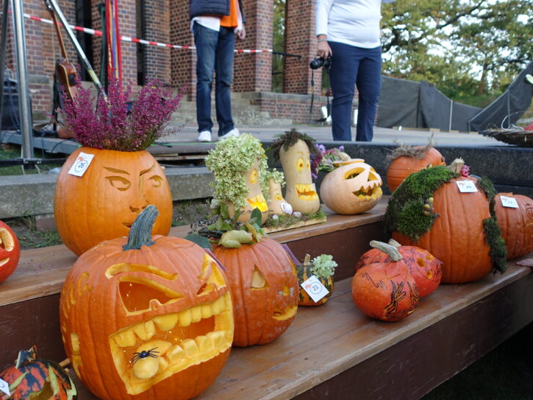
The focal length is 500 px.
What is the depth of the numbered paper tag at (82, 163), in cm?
174.8
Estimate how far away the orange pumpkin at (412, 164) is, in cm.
302.1
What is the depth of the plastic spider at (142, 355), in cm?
132.2
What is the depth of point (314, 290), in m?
2.176
